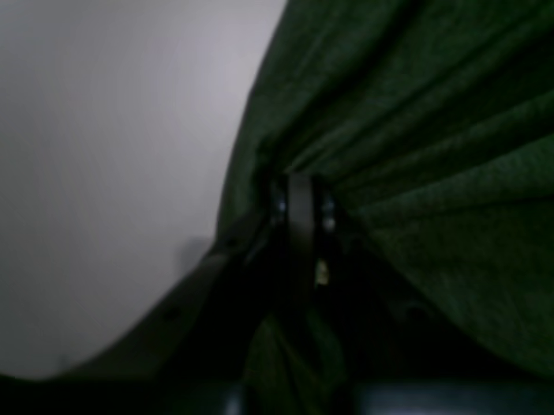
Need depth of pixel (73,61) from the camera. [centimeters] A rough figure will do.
Roughly 14 cm.
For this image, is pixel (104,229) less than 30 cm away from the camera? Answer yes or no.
yes
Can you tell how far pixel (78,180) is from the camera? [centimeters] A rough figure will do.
It's about 14 cm away.
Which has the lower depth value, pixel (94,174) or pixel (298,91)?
Pixel (298,91) sits closer.
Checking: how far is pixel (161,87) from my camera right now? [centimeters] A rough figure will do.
The depth is 13 cm.
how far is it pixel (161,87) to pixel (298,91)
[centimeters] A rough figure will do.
approx 5 cm
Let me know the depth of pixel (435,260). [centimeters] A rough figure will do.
I'd estimate 13 cm.
